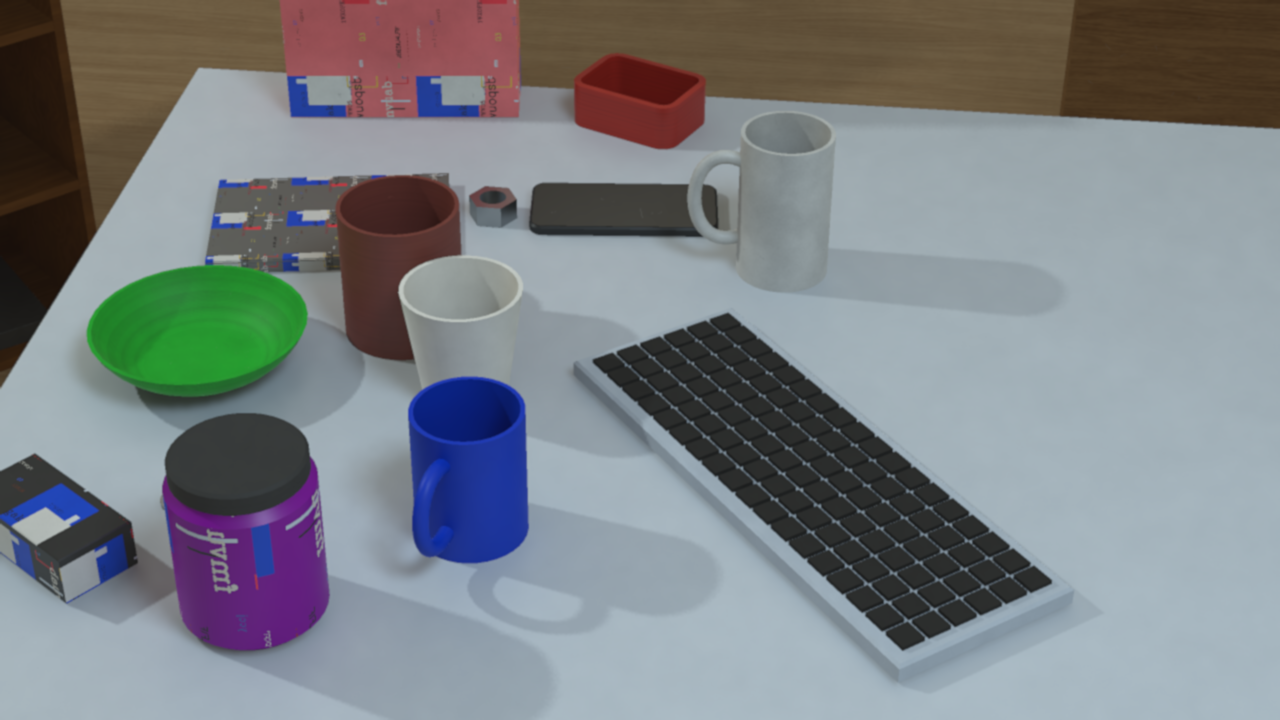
Q1. Would you say the box at <61, 530> sits under 0.91 m away from the camera? (Y/N)
A1. N.

Q2. Distance of the mug at <390, 255> from the lens?
A2. 1.42 m.

Q3. Which lies at a shorter distance from the camera: the surface at <491, 655> or the phone at <617, 209>?
A3. The surface at <491, 655>.

Q4. Does the surface at <1046, 74> lie beyond 2.6 m of the camera? (Y/N)
A4. Y.

Q5. dist the surface at <799, 167> to the surface at <27, 489>?
A5. 0.56 m.

Q6. Estimate the camera's range to the surface at <653, 295>.
A6. 1.54 m.

Q7. Checking: how far is the mug at <390, 255> from the box at <61, 530>?
A7. 0.29 m.

Q8. Which is closer to the camera if you compare the surface at <799, 167> and the surface at <488, 534>?
A8. The surface at <488, 534>.

